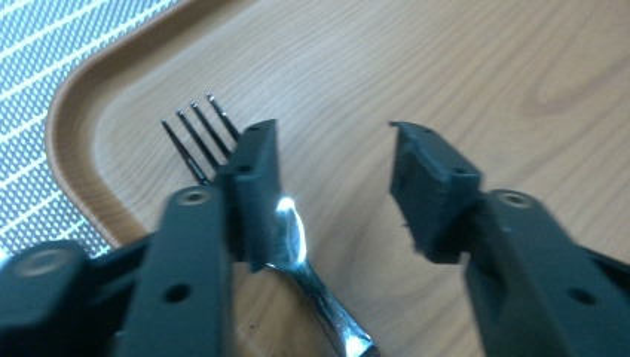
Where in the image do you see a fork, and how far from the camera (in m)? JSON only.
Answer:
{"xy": [293, 238], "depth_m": 0.120}

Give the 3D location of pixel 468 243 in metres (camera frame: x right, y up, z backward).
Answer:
(0.039, -0.016, -0.082)

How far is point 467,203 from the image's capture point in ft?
0.26

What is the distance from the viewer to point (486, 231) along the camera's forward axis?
2.88 inches

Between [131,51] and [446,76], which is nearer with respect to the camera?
[131,51]

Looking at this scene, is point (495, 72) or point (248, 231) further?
point (495, 72)

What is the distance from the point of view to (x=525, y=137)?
14.9 centimetres

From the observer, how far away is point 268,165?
0.282ft

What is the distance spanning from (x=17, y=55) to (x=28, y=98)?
0.052ft

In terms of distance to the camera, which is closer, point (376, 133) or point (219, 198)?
point (219, 198)

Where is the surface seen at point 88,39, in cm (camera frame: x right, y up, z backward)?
(-8.4, 5.1, -11.8)

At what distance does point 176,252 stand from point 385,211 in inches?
3.50

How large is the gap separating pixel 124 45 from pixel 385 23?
104 mm

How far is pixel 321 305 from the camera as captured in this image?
0.12 meters

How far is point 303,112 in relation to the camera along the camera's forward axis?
129 mm

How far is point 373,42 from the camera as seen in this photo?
0.14 meters

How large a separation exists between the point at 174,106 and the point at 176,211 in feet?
0.20

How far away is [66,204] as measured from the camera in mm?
110
